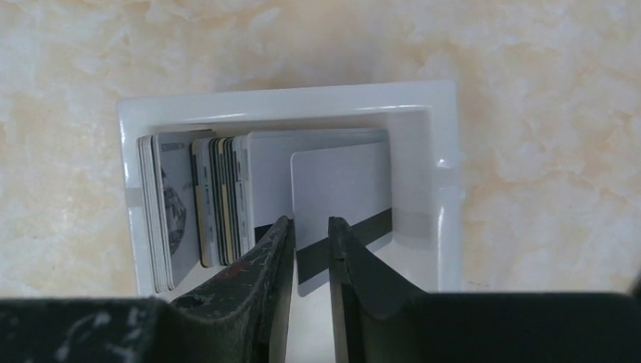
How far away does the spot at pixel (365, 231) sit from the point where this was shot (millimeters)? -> It's about 171mm away.
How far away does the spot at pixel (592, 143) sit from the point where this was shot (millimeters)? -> It's about 224mm away.
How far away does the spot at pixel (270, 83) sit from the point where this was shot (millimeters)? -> It's about 214mm away.
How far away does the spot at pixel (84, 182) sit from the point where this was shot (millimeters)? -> It's about 218mm away.
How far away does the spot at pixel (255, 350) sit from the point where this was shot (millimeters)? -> It's about 77mm away.
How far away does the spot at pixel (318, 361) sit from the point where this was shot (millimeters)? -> It's about 235mm away.
